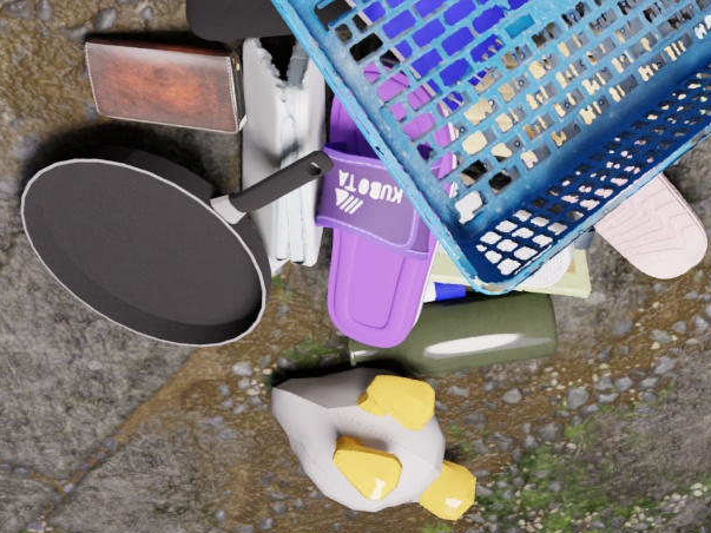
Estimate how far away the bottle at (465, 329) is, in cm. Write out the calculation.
Edges: (347, 353), (556, 322)
True span across the line of sight: about 21.3 cm
Span in pixels = sqrt((556 - 347)^2 + (353 - 322)^2) = 211 px
Focal length: about 1080 px
Distance = focal length * true span / span in pixels = 1080 * 21.3 / 211 = 109.0 cm
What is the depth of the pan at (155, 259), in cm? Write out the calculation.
Edges: (39, 171), (323, 174)
True span across the line of sight: about 23.8 cm
Span in pixels = sqrt((323 - 39)^2 + (174 - 171)^2) = 284 px
Distance = focal length * true span / span in pixels = 1080 * 23.8 / 284 = 90.5 cm
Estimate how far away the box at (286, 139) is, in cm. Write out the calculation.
Edges: (295, 45), (295, 263)
True span across the line of sight: about 18.1 cm
Span in pixels = 263 - 45 = 218 px
Distance = focal length * true span / span in pixels = 1080 * 18.1 / 218 = 89.7 cm
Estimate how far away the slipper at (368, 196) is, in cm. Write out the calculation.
Edges: (398, 73), (359, 342)
True span across the line of sight: about 22.6 cm
Span in pixels = sqrt((398 - 359)^2 + (342 - 73)^2) = 272 px
Distance = focal length * true span / span in pixels = 1080 * 22.6 / 272 = 89.7 cm
